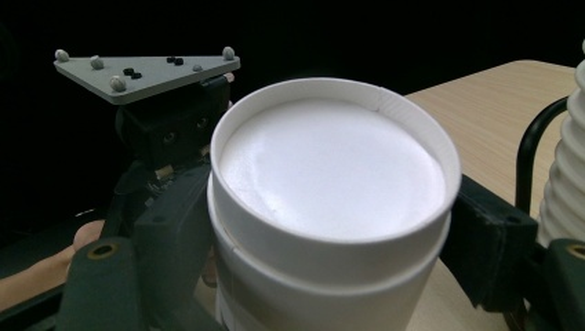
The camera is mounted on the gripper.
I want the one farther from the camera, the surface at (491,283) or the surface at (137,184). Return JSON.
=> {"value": "surface at (137,184)"}
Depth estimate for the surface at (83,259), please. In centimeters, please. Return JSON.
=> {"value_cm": 6.1}
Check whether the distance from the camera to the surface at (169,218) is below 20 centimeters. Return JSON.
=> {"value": true}
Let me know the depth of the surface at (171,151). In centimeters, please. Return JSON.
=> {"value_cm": 15.5}
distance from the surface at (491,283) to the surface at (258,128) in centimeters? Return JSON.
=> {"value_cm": 7.1}
